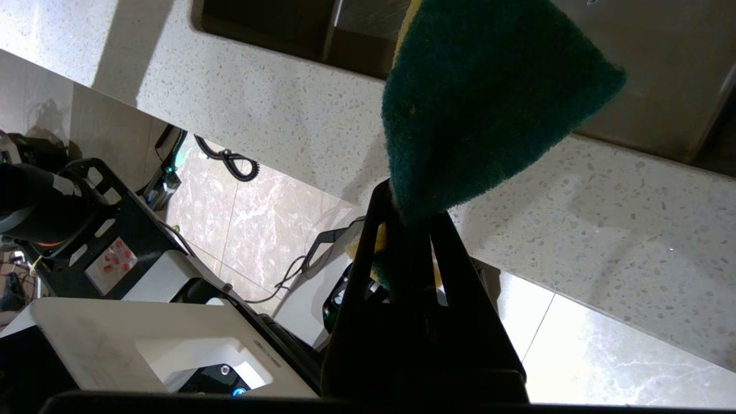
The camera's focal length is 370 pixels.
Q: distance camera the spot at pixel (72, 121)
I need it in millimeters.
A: Close to 1931 mm.
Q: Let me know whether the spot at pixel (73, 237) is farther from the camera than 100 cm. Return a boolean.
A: False
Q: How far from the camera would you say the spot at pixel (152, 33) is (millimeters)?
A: About 389 mm from the camera.
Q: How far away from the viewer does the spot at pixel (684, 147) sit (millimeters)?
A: Somewhere near 370 mm.
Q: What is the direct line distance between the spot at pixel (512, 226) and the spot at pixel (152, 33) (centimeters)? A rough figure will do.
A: Just about 41 cm.
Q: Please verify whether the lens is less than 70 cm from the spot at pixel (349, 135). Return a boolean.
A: True
